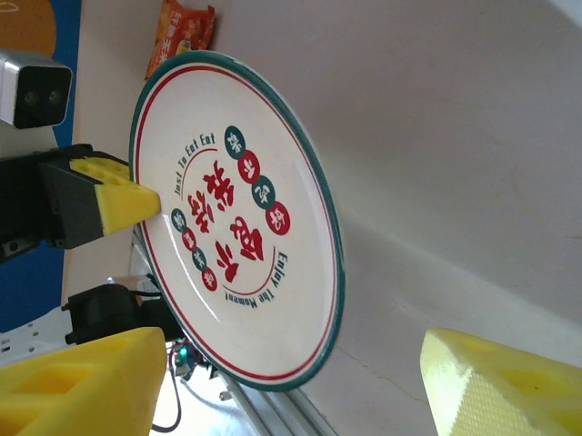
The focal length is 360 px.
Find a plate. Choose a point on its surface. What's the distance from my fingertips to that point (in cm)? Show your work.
Where the fingertips would meet: at (294, 345), depth ≈ 9.4 cm
Plate: at (243, 242), depth ≈ 19.1 cm
Ahead = object depth - fingertip depth = 19.1 - 9.4 = 9.7 cm
Right of the fingertips ≈ -2.6 cm
Down from the fingertips ≈ -2.0 cm
Straight-line distance = sqrt(ahead^2 + right^2 + down^2) = sqrt(9.7^2 + (-2.6)^2 + (-2.0)^2) = 10.2 cm
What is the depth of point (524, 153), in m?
0.191
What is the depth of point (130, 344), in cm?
8.0
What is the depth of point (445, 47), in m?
0.225
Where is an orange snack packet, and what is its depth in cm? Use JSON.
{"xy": [185, 29], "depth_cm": 47.5}
